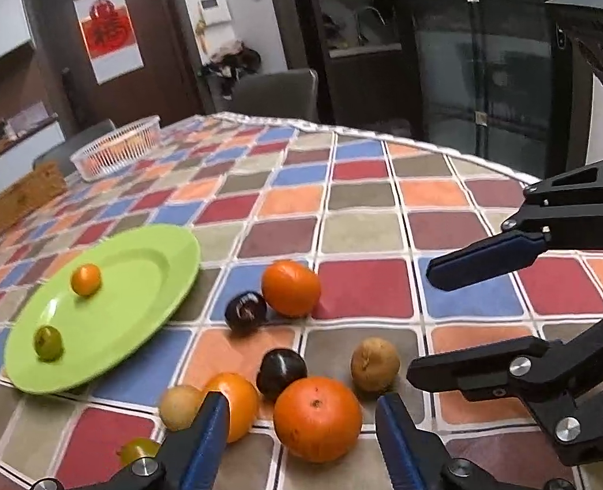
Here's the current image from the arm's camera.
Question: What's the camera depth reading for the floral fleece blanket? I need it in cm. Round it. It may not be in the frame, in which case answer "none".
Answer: none

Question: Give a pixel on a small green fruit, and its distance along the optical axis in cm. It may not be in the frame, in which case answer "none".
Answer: x=48, y=341, 23 centimetres

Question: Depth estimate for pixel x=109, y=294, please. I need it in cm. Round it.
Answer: 30 centimetres

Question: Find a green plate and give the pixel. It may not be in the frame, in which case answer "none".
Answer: x=132, y=287

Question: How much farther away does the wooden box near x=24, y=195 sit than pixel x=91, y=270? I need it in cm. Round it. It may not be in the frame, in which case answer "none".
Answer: 43 centimetres

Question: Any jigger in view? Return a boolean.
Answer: false

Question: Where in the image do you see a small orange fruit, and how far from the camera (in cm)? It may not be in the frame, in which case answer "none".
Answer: x=86, y=280, 30 centimetres

